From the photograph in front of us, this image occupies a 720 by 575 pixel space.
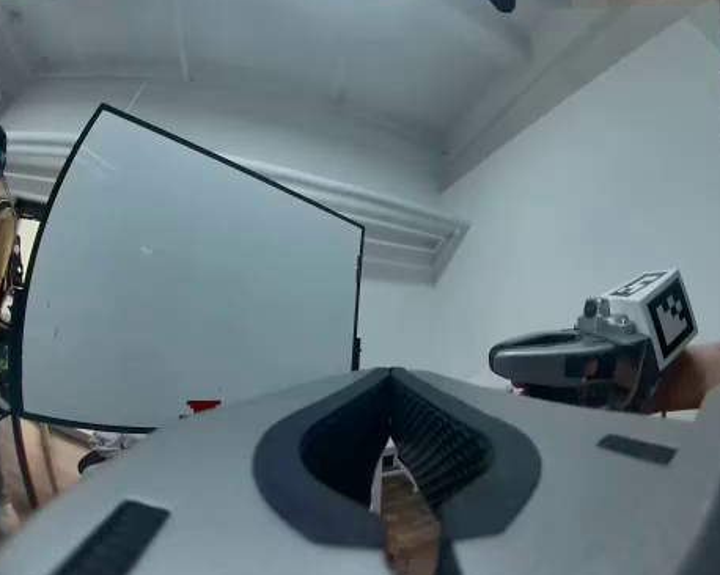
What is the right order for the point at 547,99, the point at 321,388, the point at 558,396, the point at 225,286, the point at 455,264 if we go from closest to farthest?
the point at 321,388, the point at 558,396, the point at 225,286, the point at 547,99, the point at 455,264

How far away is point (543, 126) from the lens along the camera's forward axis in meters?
1.06

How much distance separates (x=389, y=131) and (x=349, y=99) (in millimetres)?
528

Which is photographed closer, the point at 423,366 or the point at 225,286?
the point at 225,286

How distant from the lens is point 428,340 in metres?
2.04

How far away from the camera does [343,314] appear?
1.12 m

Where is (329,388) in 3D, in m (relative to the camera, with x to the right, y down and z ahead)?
(-0.013, 0.042, 0.095)

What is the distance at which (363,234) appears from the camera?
49.24 inches

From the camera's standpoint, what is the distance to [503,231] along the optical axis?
4.598 feet

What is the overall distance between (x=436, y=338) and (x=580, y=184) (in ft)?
5.09

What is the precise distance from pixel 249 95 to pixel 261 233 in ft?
6.63

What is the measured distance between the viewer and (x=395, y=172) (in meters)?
2.07

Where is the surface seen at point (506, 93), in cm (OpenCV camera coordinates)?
(120.9, -159.3, 134.8)

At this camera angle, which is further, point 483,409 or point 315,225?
point 315,225

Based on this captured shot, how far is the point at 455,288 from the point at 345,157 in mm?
1502

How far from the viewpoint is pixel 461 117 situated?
1950 mm

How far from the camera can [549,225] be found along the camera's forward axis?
106.9 centimetres

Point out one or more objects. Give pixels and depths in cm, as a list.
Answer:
- whiteboard [192,282]: 68.1 cm
